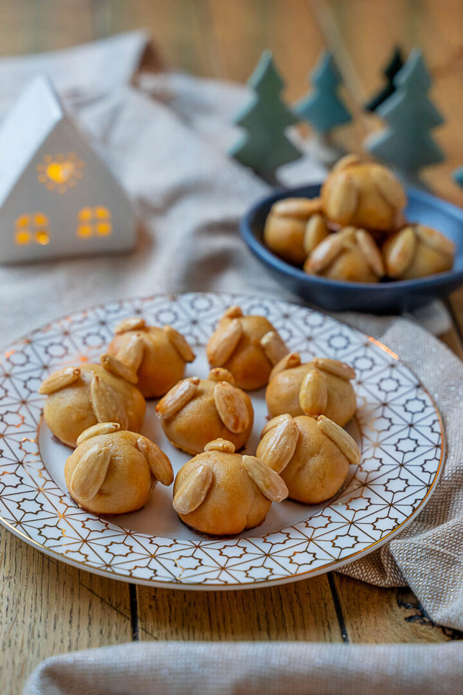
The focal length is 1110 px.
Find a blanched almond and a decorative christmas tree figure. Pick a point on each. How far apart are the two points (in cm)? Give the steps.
Blanched almond: at (89, 472), depth ≈ 42.8 cm
Decorative christmas tree figure: at (265, 124), depth ≈ 69.1 cm
Offset across the image ≈ 20.3 cm
Depth offset = 69.1 − 42.8 = 26.3 cm
Total distance = √(offset across the image² + depth offset²) = √(20.3² + 26.3²) = 33.2 cm
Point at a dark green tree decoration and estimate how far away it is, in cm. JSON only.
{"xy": [408, 121], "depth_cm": 69.2}
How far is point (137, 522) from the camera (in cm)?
44.0
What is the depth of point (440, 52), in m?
0.873
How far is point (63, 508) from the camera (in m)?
0.438
